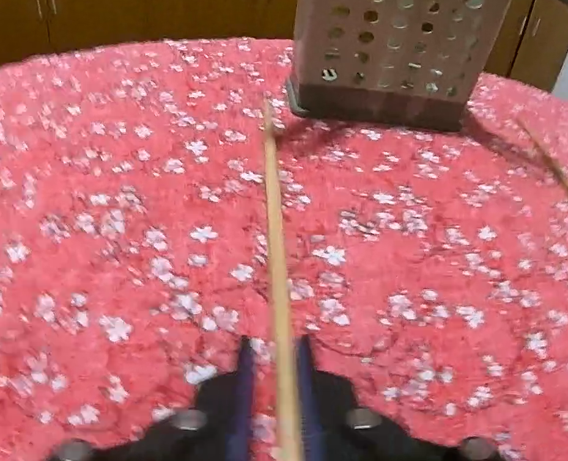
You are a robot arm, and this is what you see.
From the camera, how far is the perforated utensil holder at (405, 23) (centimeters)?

19.1 centimeters.

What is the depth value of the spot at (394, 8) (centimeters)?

18.4 centimeters.

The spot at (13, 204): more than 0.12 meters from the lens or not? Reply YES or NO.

YES.

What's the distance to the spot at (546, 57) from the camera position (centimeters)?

137.3 centimeters.

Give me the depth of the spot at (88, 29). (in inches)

41.5 inches.

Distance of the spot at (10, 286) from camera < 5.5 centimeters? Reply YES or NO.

NO.

